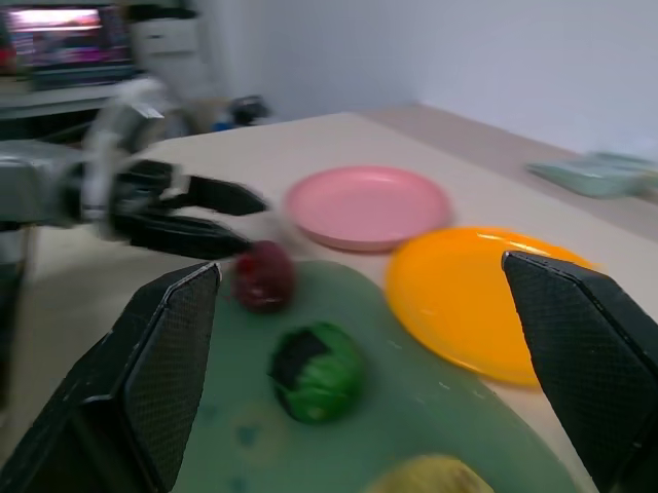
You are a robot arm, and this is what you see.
**Locate the red ball and estimate the distance from the camera (mm).**
264,275, 318 millimetres

